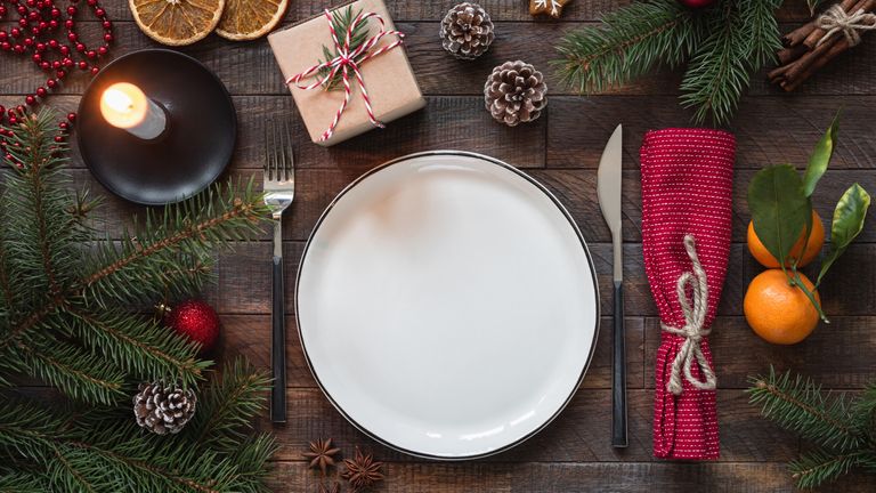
* **dist the ribbon bow at (691, 326) to the white ceramic plate at (447, 305) (inches):** 7
* **depth to the white ceramic plate (inches):** 31
* **the spot at (311, 49) camera depth (inches):** 30
* **the silver fork distance to camera (inches):** 31
* **the red knitted napkin at (687, 277) / the silver knife at (617, 245) distance (inches):** 2
* **the black candle holder at (178, 142) to the silver fork at (277, 207) straight line (inches):** 3
* **depth to the ribbon bow at (691, 326) (inches):** 30
